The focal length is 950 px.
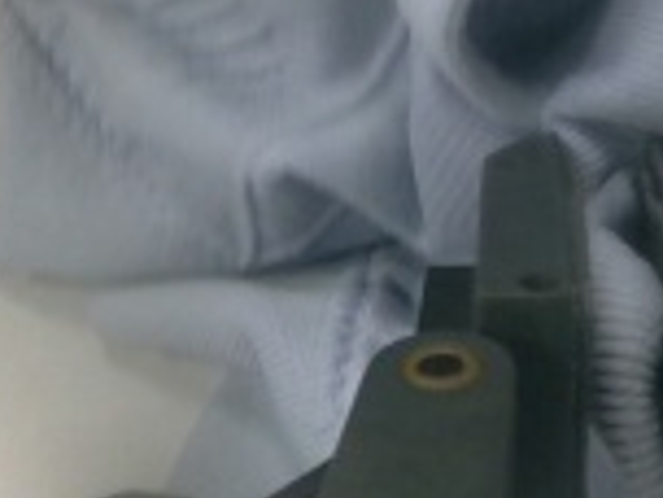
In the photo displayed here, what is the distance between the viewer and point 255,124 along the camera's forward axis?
171 millimetres

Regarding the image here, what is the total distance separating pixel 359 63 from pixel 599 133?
6.7 centimetres

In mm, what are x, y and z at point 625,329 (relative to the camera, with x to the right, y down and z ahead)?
(26, 7, 83)

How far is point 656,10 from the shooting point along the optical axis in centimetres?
9.0

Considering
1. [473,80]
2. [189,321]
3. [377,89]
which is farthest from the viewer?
[189,321]

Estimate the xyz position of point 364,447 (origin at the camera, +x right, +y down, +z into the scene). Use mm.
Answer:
(2, 13, 64)

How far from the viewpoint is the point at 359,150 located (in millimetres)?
163

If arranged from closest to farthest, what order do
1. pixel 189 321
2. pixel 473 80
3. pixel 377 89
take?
pixel 473 80, pixel 377 89, pixel 189 321

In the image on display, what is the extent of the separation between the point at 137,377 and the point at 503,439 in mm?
135

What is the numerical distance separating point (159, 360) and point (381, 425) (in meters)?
0.129

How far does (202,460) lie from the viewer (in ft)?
0.564

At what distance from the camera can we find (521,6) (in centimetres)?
10.7

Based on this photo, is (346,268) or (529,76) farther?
(346,268)

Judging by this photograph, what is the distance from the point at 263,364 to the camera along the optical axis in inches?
6.91

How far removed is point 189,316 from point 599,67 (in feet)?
0.356

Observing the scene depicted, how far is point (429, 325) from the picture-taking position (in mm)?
87

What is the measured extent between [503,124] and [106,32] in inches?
3.41

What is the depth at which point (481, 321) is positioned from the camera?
77mm

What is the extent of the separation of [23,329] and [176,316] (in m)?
0.037

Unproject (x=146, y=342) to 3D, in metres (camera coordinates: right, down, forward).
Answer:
(-0.034, 0.017, 0.194)

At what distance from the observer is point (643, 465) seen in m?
0.084

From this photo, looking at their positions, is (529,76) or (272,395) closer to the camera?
(529,76)

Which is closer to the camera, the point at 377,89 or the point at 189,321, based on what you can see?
the point at 377,89
